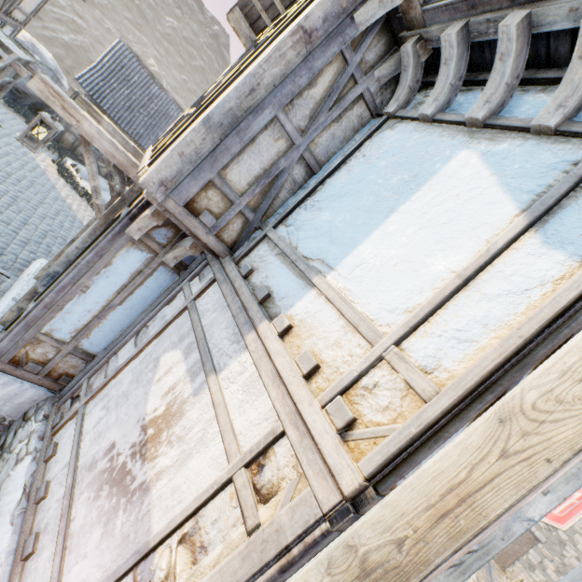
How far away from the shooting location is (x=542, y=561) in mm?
23275

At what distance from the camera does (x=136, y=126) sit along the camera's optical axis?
15656mm

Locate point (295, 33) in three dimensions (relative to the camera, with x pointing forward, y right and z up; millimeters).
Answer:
(2772, 39, 2394)

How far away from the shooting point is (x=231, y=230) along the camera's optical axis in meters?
3.38

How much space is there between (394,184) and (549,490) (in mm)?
3247

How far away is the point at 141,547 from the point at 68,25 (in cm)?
6191

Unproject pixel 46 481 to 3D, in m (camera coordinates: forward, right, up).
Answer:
(3.02, -2.49, -1.94)

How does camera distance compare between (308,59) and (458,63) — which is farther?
(308,59)

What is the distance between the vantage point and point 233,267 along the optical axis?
127 inches

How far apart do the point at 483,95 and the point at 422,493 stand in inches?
109

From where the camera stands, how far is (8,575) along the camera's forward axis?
254 centimetres

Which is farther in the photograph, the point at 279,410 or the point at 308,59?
the point at 308,59

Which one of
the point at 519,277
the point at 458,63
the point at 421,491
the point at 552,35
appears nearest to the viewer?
the point at 421,491

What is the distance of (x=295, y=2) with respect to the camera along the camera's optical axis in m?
5.59

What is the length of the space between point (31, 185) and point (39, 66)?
9.31 m

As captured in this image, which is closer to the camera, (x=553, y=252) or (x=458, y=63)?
(x=553, y=252)

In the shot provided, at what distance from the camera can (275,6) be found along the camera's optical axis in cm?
569

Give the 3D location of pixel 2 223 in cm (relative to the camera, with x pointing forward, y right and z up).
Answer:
(739, -717, 168)

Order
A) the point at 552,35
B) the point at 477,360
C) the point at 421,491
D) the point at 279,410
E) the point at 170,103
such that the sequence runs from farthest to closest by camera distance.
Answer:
the point at 170,103, the point at 552,35, the point at 279,410, the point at 477,360, the point at 421,491

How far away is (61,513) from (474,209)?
4156 mm

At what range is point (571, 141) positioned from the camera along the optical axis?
6.10 ft

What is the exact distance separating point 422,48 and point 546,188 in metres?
2.01

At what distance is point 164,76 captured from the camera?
215 ft
